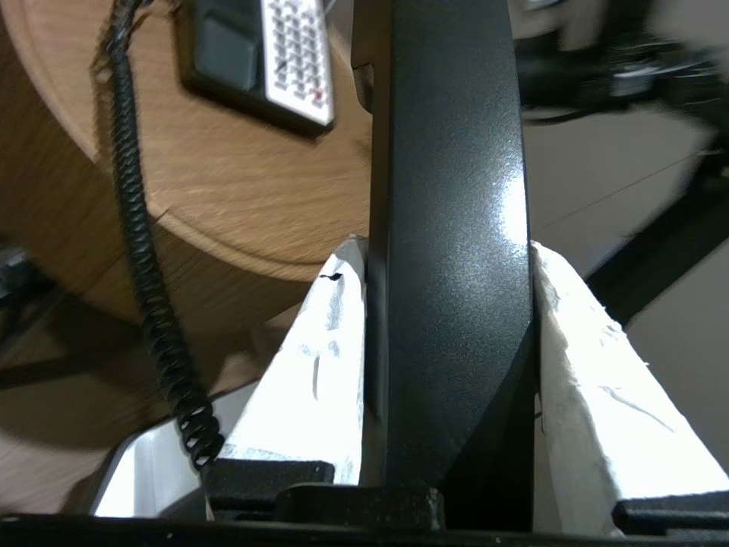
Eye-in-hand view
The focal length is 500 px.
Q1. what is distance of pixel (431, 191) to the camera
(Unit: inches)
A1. 4.0

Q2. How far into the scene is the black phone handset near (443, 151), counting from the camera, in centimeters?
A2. 10.5

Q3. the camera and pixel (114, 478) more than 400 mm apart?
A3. Yes.

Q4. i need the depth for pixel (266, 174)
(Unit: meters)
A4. 0.466

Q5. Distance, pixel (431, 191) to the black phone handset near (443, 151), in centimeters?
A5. 1.0

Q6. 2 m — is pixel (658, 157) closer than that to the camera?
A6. Yes.

